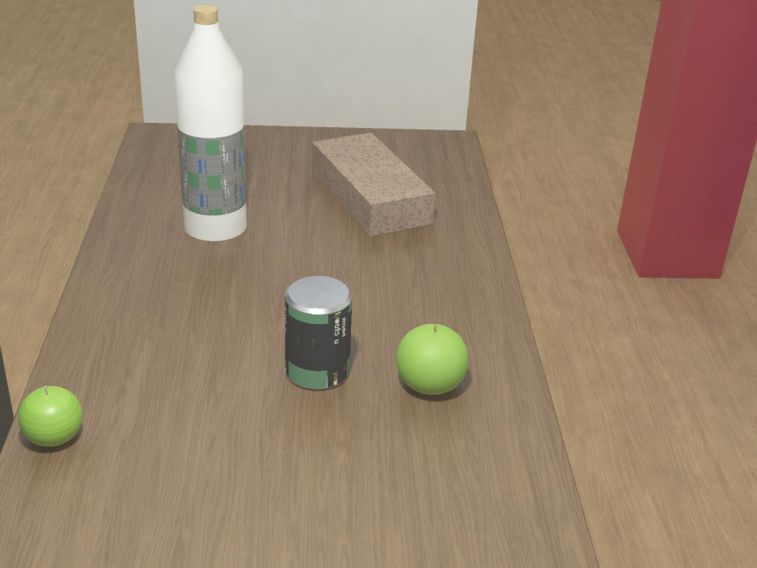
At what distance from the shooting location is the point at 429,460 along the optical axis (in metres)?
1.081

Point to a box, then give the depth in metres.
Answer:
(372,184), 1.484 metres

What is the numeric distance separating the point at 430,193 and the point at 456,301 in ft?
0.669

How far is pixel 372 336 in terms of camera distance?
1.262 metres

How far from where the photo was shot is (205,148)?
1357mm

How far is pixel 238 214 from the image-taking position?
1432mm

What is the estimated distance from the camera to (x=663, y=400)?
7.377 ft

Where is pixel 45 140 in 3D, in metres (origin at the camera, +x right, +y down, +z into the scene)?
(-1.020, -0.441, 3.188)

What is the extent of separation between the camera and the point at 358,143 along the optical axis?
159.8 cm

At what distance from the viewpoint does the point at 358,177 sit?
150.0 centimetres

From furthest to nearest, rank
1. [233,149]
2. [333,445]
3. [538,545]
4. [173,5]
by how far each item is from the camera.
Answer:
1. [173,5]
2. [233,149]
3. [333,445]
4. [538,545]

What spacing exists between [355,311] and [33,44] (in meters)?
2.997

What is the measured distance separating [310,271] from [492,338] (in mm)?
268

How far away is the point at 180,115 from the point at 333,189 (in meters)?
0.288

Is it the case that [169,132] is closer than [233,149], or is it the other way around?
[233,149]

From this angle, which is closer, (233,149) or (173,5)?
(233,149)

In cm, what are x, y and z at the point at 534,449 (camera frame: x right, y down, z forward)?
(16.6, 17.5, 110.2)

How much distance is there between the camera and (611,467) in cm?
206.3
